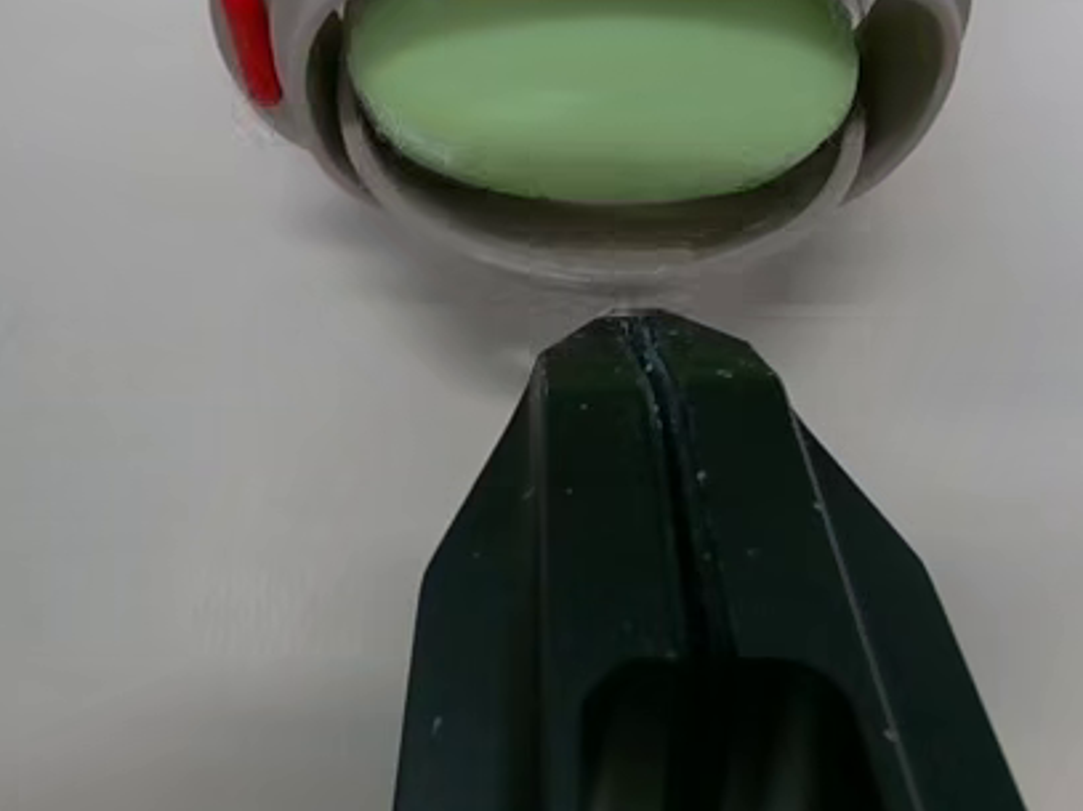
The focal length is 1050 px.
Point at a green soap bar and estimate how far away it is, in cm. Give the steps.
Location: (533, 89)
Endpoints: (358, 88), (853, 98)
Span in pixels = sqrt((853 - 358)**2 + (98 - 88)**2) = 495 px
Physical span ~ 4.5 cm
Depth = focal length * physical span / span in pixels = 1050 * 4.5 / 495 = 9.5 cm
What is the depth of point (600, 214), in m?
0.098
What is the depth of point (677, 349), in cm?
8.5
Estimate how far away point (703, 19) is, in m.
0.090
